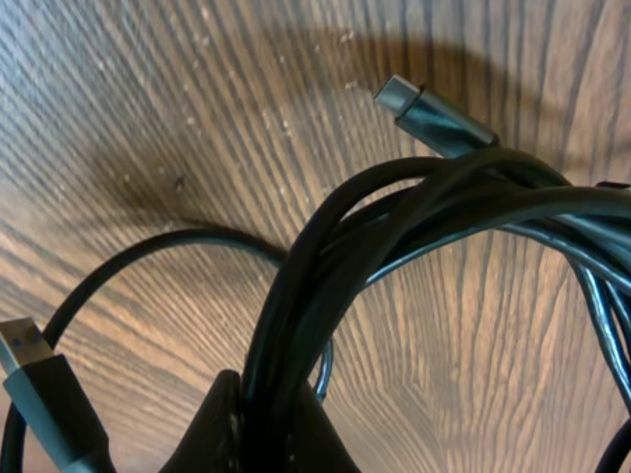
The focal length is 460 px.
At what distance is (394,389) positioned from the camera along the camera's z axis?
10.31 inches

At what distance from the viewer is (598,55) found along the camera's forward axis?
12.9cm

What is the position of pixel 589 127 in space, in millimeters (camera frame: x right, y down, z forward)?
(83, -33, 147)

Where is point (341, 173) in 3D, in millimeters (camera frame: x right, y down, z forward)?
(7, -19, 141)

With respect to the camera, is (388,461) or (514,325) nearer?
(514,325)

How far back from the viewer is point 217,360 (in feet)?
0.676

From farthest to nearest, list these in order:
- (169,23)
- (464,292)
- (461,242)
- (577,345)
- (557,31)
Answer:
(577,345)
(464,292)
(461,242)
(557,31)
(169,23)

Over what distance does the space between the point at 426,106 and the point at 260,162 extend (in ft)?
0.159

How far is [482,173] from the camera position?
95mm

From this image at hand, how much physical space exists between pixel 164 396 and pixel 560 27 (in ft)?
0.711

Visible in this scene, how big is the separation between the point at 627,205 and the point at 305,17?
3.10 inches

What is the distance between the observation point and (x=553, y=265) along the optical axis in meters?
0.200

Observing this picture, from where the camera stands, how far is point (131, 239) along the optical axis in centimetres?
14.3

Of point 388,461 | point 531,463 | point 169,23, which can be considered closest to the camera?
point 169,23

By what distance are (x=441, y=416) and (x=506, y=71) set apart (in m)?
0.242

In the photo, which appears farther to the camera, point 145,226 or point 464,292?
point 464,292

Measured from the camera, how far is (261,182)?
13.7cm

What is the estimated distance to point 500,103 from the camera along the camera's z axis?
134 millimetres

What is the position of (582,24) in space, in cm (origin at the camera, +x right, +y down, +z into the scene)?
(6.7, -5.4, 12.1)

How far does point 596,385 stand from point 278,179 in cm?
28.0

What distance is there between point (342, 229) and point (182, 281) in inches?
3.66

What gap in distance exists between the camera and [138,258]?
0.150m

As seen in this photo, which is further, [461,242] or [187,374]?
[187,374]
